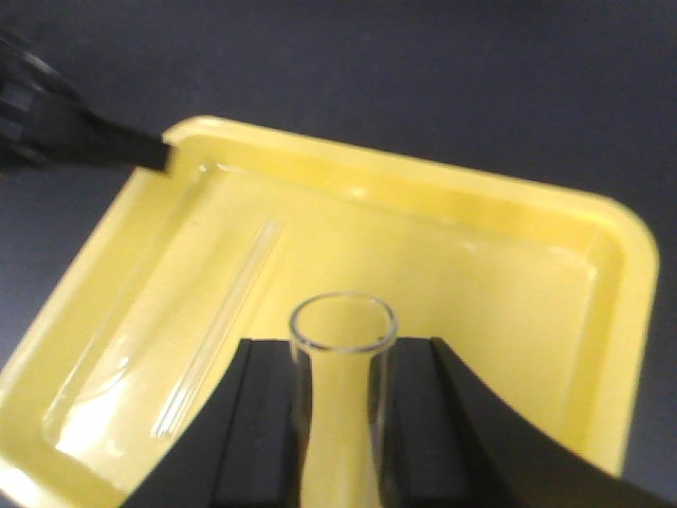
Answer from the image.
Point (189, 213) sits 385 mm from the camera.
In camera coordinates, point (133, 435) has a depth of 315 mm.
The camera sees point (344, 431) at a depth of 99 mm.
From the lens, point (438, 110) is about 370 mm away.
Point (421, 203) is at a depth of 323 mm.
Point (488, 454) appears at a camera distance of 70 mm.
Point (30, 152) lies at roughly 258 mm from the camera.
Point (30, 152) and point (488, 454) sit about 264 mm from each other.
